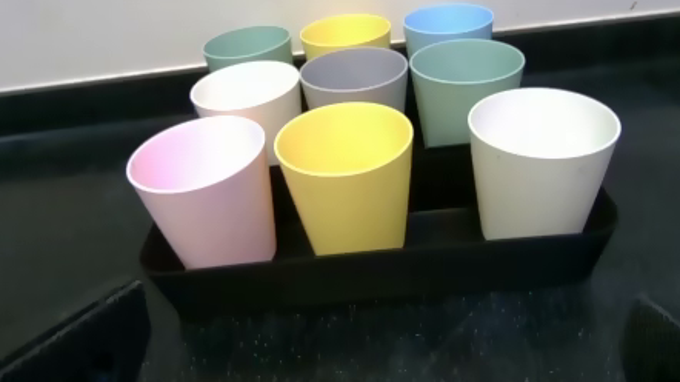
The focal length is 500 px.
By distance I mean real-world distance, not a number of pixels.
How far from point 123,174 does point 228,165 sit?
0.18m

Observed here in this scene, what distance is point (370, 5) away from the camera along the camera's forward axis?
17.96 inches

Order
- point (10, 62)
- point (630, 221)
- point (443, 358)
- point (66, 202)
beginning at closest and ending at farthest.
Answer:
point (443, 358) < point (630, 221) < point (66, 202) < point (10, 62)

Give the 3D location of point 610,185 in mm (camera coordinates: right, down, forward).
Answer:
(193, -4, 348)

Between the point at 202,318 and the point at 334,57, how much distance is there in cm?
20.4

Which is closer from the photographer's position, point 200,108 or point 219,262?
point 219,262

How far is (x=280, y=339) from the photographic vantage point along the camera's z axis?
278 mm

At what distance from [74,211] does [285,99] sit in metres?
0.20

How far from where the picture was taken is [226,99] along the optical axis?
36.1cm

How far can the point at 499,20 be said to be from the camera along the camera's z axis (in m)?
0.47

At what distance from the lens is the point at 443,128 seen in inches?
13.32

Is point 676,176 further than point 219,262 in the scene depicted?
Yes

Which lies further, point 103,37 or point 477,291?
point 103,37

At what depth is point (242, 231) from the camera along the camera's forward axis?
0.28 meters

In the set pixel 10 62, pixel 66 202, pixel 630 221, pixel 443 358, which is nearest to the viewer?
pixel 443 358

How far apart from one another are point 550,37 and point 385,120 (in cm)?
26.7

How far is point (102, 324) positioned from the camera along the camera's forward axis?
3.36 inches

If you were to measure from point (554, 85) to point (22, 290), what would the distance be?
0.46m

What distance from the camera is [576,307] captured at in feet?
0.88

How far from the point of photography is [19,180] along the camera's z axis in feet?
1.48

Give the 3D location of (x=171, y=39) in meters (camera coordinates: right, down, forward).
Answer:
(-0.162, -0.146, 0.477)

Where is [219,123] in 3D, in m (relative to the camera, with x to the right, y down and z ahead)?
(-0.072, -0.040, 0.300)

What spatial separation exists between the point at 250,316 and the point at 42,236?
194mm
